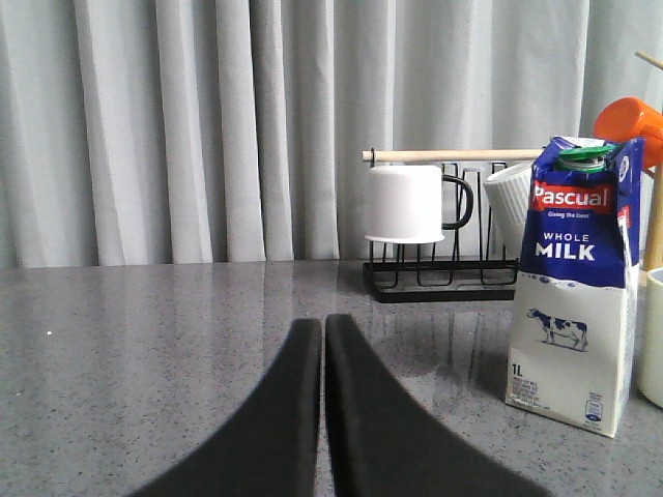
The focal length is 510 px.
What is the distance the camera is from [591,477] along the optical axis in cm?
30.7

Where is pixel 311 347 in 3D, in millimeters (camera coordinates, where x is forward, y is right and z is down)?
(100, -4, 24)

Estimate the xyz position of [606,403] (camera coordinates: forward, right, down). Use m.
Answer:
(0.343, 0.184, 0.119)

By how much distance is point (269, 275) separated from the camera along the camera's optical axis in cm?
70.6

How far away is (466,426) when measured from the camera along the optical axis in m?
0.359

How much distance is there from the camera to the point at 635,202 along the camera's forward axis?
35.9 cm

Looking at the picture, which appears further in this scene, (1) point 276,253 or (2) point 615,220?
(1) point 276,253

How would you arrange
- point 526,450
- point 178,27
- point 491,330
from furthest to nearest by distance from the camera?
point 178,27 → point 491,330 → point 526,450

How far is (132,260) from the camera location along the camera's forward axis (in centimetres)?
75.8

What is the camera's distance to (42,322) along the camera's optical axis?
1.799ft

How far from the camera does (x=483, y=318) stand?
558mm

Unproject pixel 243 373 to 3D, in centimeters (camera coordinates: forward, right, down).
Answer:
(43.2, -7.5, 12.5)

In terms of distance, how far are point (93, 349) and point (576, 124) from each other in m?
0.708

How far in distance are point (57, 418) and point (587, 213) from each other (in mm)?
398

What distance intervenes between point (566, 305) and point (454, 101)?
1.606ft

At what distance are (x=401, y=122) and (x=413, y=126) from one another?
0.021 meters

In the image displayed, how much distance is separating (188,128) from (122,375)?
0.399 meters

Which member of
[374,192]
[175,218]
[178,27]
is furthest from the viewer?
[175,218]

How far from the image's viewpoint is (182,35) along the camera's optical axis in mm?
701

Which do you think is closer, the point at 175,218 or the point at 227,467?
the point at 227,467

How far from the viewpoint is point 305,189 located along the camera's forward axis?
80.0 centimetres

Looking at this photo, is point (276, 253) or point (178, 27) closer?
point (178, 27)

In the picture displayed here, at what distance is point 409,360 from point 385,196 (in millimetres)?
196
